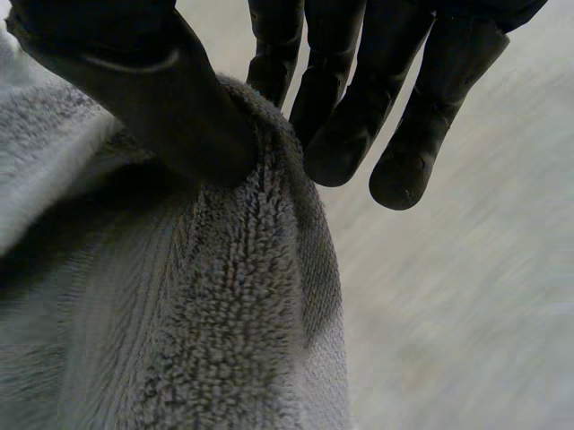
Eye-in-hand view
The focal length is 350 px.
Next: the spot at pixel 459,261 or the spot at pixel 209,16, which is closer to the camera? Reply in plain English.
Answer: Checking the spot at pixel 459,261 against the spot at pixel 209,16, the one with less depth is the spot at pixel 459,261.
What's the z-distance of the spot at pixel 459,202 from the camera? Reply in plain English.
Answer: The z-distance from the camera to the spot at pixel 459,202 is 19.4 inches.
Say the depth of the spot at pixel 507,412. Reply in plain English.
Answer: From the lens, the spot at pixel 507,412 is about 18.7 inches away.
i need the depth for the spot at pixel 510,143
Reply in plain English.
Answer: Along the camera's viewing axis, the spot at pixel 510,143 is 18.6 inches out.
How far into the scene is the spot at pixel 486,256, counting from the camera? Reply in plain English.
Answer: The z-distance from the camera to the spot at pixel 486,256 is 19.0 inches.
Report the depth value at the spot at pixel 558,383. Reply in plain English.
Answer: The camera's distance to the spot at pixel 558,383 comes out to 18.0 inches.
